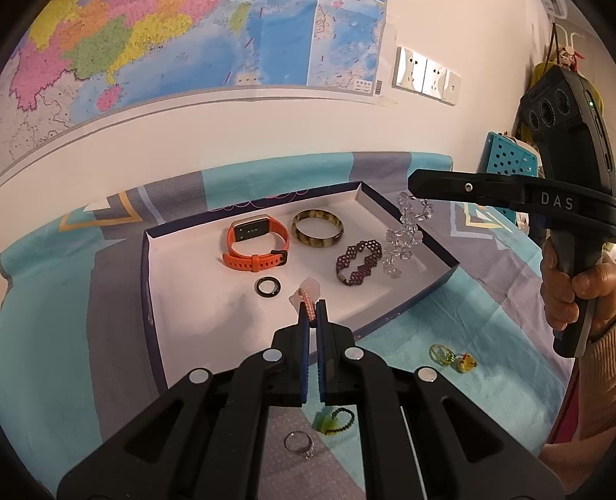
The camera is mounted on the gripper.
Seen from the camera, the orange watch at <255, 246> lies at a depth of 9.9 in.
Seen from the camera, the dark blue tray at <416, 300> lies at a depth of 8.0 in.
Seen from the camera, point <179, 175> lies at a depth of 10.9 in.
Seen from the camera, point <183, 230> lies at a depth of 9.3 in.
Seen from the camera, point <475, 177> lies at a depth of 4.3 in.
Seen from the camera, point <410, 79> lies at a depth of 13.6 in.
